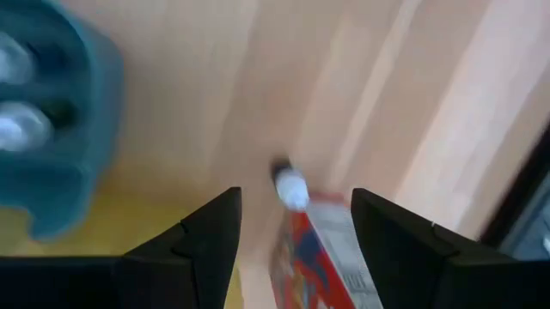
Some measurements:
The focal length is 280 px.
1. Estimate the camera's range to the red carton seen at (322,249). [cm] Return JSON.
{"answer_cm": 14.5}
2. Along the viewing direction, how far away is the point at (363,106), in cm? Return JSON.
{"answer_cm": 19.0}
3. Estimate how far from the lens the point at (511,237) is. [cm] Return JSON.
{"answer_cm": 23.1}
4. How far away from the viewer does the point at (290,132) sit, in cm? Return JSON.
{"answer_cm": 18.8}
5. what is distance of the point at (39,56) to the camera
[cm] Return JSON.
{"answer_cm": 14.9}
